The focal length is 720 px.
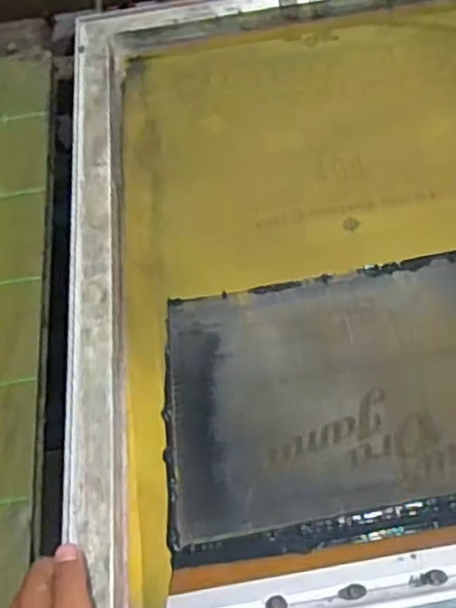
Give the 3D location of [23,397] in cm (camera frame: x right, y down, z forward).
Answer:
(-16.8, 7.9, 62.5)

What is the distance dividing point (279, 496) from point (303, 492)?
0.056 ft

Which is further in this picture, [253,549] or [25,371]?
[25,371]

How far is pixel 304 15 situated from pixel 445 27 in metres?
0.15

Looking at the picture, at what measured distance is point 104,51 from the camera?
765mm

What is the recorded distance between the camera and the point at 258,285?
61.0cm

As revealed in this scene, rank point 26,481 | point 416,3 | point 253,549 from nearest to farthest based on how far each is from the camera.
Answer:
point 253,549, point 26,481, point 416,3

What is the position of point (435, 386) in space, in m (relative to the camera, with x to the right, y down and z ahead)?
(0.159, 0.063, 0.531)

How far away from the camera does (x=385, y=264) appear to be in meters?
0.60

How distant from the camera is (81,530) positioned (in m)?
0.50

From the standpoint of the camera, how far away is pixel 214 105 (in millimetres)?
712

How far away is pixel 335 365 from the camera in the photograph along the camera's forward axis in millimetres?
554

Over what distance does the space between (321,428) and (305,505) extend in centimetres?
5.9

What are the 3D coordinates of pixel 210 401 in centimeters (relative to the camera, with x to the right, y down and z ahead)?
(-1.2, 7.6, 55.7)

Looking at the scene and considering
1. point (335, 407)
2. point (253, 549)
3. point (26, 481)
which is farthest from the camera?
point (26, 481)

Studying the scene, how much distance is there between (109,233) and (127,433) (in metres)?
0.18

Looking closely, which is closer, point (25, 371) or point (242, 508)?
point (242, 508)

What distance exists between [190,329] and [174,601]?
21.5 cm

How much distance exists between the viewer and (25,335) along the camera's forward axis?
65.7cm

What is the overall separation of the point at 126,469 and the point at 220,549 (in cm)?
9.8

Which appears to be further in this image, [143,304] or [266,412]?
[143,304]

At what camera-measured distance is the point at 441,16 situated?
0.74 meters

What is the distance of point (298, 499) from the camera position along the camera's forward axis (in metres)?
0.51
